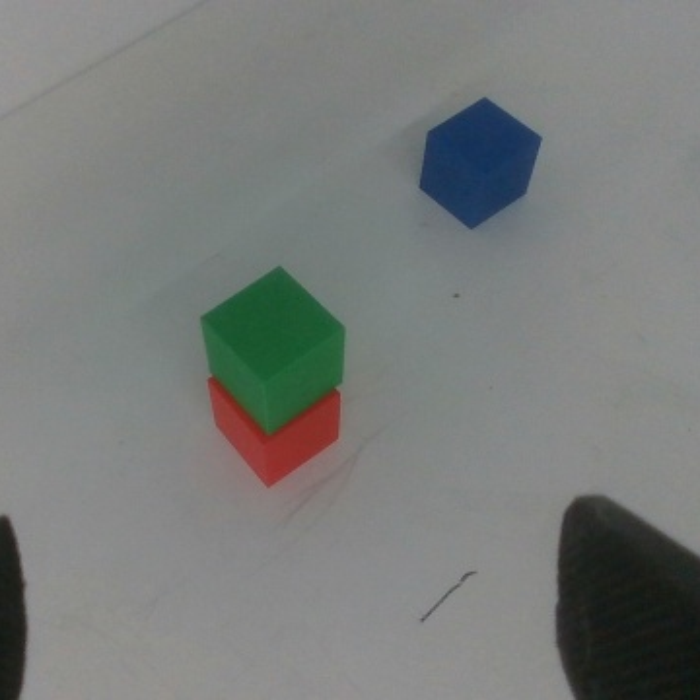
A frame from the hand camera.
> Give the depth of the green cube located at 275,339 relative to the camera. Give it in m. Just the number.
0.402
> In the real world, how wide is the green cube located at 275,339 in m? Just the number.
0.064
